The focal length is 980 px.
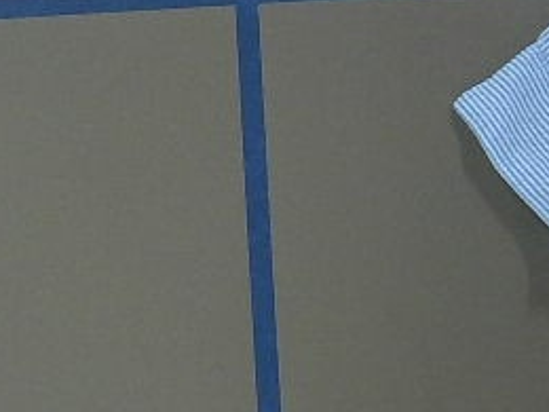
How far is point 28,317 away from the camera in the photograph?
0.416 meters

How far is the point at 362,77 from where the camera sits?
42.6 centimetres

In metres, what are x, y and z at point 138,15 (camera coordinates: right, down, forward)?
(-0.059, -0.083, 0.429)

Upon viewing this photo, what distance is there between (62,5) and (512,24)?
0.195 meters

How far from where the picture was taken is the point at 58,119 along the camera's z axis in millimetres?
425

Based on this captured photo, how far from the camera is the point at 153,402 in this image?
0.413m

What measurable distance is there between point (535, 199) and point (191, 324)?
0.153 metres

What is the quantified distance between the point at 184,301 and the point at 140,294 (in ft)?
0.063

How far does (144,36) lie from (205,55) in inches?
1.10

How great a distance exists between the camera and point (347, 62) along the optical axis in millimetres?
427

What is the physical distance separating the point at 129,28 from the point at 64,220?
0.088 m

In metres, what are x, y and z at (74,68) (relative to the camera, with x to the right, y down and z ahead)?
(-0.087, -0.060, 0.427)

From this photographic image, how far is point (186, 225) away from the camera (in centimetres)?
42.0

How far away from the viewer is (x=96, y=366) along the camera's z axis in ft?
1.359

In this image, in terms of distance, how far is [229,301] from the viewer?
1.369 feet

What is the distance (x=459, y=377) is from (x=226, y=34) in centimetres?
17.7

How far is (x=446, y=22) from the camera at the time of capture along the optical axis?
1.407ft

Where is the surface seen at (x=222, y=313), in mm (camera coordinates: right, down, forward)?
(-22, 46, 417)
